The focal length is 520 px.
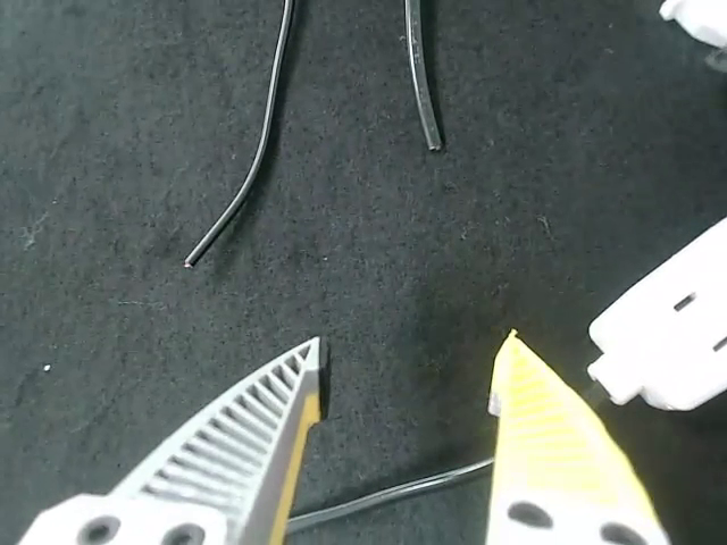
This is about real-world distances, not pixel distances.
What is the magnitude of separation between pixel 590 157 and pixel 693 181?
0.029 metres

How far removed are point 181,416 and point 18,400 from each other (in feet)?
0.223

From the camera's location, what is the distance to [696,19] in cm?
15.1

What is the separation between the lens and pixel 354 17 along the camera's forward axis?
0.186 meters

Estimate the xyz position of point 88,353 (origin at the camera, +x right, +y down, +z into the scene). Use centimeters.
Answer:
(-9.5, 3.2, 18.8)

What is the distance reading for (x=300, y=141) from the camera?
0.182 meters

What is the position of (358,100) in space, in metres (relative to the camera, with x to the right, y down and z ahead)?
(0.002, -0.057, 0.180)

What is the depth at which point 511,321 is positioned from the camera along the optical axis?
0.154 meters

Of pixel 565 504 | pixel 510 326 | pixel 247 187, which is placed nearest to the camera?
pixel 565 504

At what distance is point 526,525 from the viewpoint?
0.074 m

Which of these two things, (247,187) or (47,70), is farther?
(47,70)

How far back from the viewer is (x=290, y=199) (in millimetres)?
179

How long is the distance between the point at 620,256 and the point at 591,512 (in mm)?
97

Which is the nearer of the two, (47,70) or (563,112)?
(563,112)

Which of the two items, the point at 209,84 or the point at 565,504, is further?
the point at 209,84

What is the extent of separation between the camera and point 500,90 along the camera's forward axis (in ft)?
0.550

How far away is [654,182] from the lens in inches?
5.97

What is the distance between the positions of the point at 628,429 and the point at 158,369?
14.8cm

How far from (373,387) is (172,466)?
8.3 centimetres

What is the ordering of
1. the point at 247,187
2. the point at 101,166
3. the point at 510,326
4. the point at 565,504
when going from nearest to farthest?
the point at 565,504 < the point at 510,326 < the point at 247,187 < the point at 101,166

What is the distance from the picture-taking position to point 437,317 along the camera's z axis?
0.524 ft

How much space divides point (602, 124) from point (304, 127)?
96mm

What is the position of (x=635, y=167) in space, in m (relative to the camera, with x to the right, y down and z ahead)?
(0.084, -0.029, 0.153)
